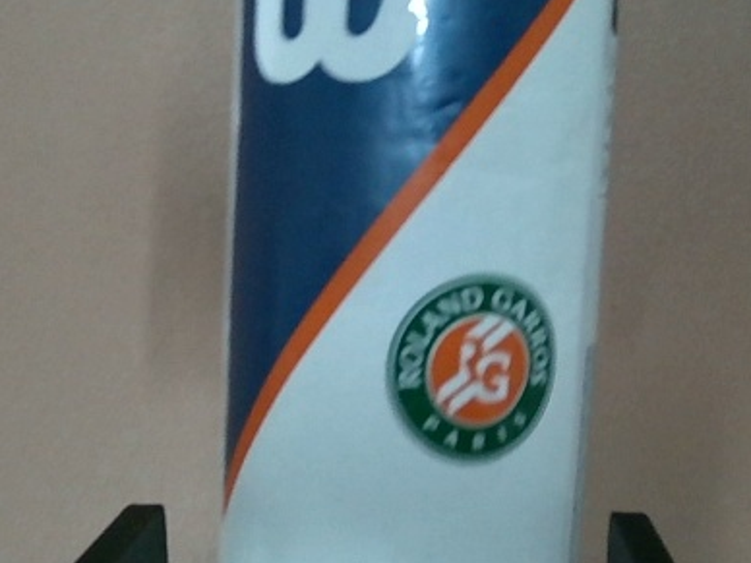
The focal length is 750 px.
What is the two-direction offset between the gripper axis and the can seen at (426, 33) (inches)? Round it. Right: 0 in, up: 4 in
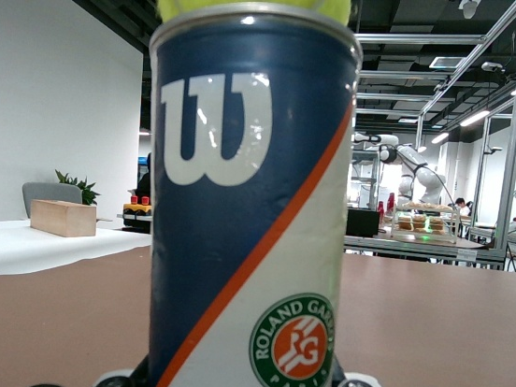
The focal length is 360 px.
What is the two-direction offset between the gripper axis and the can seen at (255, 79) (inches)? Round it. Right: 0 in, up: 4 in
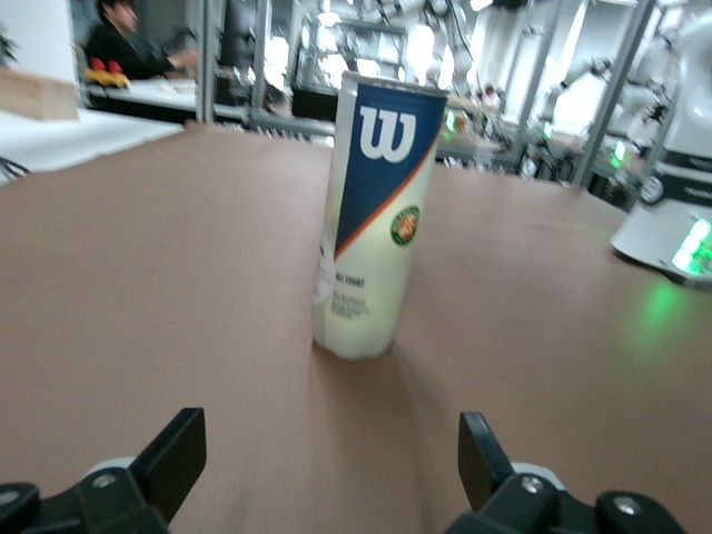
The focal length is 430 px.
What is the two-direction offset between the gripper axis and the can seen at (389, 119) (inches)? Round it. Right: 1 in, up: 6 in
